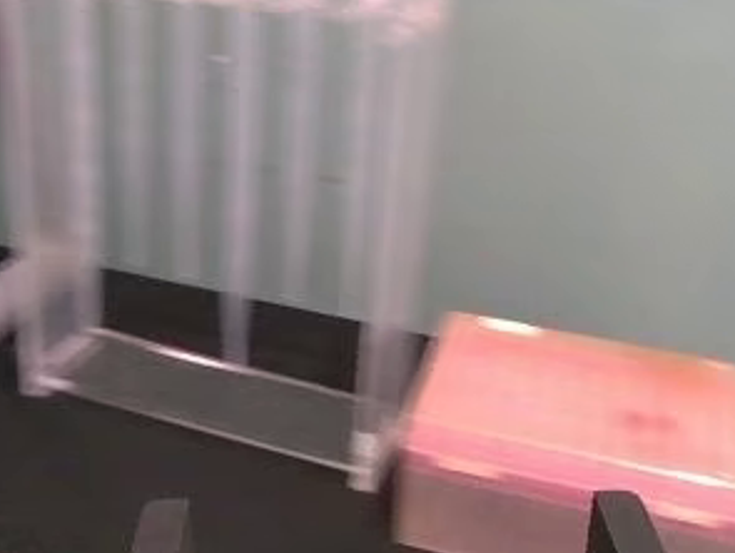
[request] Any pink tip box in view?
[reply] Yes
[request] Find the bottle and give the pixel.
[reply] I don't see any bottle in this image.
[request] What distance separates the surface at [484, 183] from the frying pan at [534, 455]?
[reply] I'd need a view that shows the frying pan, and this one doesn't.
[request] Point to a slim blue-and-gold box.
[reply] I can't find the slim blue-and-gold box in this picture.
